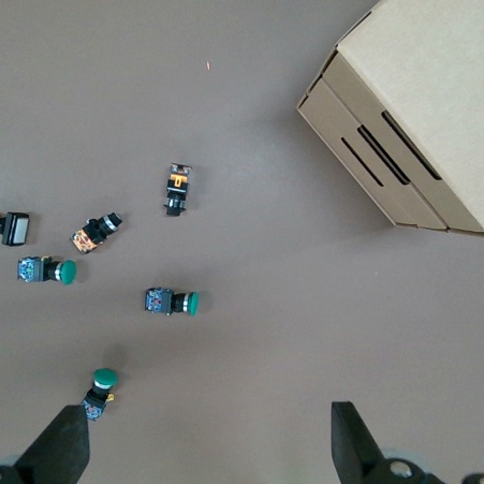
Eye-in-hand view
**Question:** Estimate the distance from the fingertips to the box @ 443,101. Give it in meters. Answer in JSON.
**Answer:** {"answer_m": 0.371}

